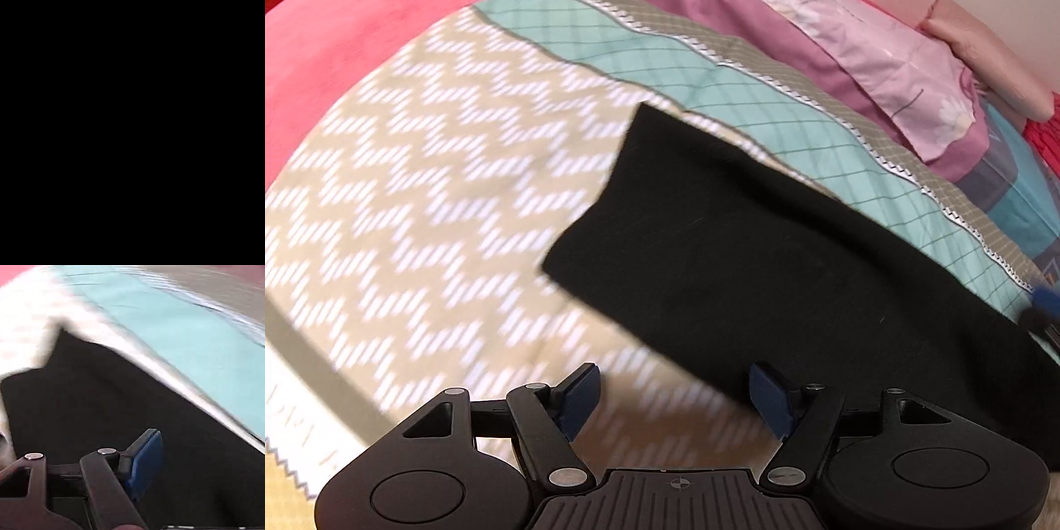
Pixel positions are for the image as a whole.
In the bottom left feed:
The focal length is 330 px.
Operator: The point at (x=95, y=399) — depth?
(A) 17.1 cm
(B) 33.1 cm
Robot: B
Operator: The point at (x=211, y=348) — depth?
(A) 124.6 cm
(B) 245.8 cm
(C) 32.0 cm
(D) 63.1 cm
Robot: C
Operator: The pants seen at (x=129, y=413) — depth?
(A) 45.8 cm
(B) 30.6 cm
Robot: B
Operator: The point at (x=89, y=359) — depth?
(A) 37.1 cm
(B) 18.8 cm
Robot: A
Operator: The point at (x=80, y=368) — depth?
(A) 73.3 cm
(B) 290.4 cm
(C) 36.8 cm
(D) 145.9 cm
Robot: C
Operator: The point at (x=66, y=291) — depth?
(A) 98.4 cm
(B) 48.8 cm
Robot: B
